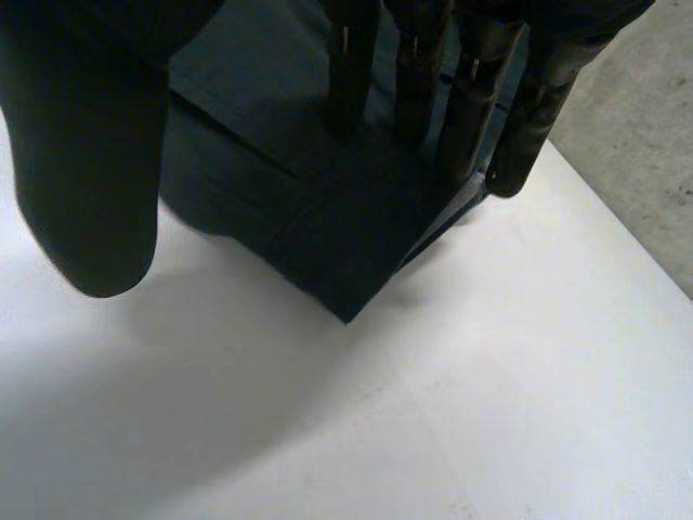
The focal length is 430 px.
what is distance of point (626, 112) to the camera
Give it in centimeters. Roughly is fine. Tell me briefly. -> Seen from the camera, point (626, 112) lies at a depth of 56 centimeters.
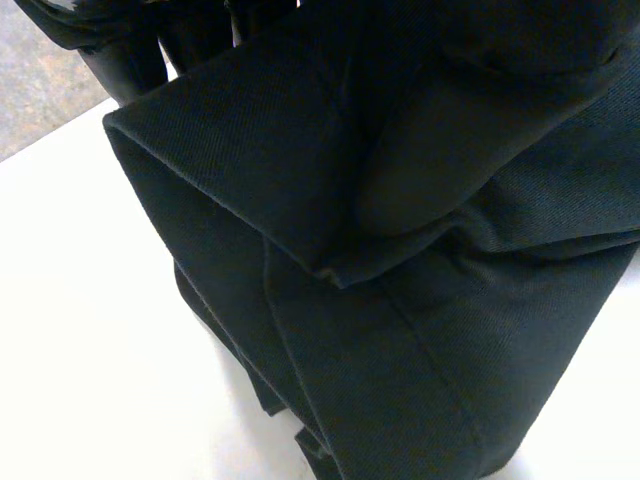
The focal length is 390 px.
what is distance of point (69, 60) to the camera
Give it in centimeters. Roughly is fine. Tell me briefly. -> Seen from the camera, point (69, 60) lies at a depth of 50 centimeters.
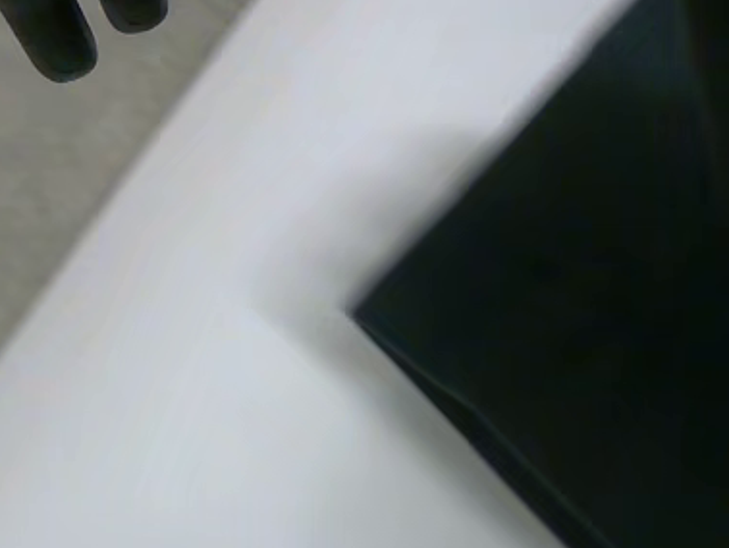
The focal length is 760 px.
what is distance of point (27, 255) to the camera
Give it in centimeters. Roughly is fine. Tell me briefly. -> Seen from the camera, point (27, 255) lies at a depth of 52 centimeters.
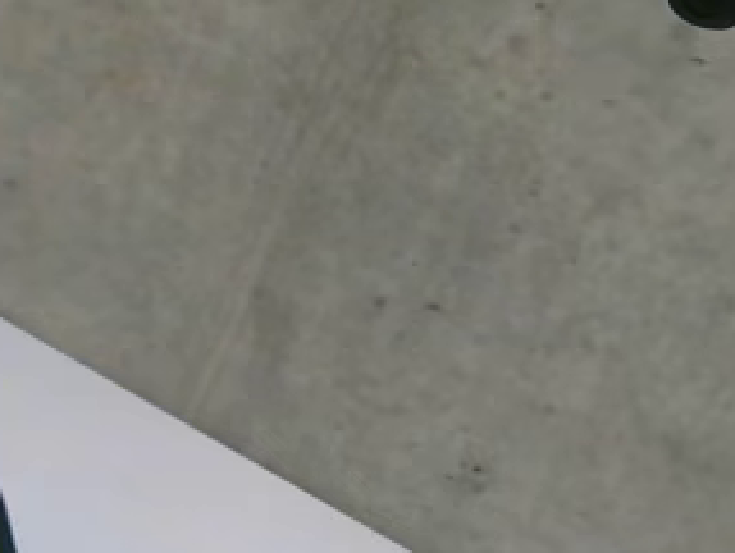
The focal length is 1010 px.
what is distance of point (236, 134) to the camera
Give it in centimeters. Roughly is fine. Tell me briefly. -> Seen from the camera, point (236, 134) lies at a depth of 74 centimeters.
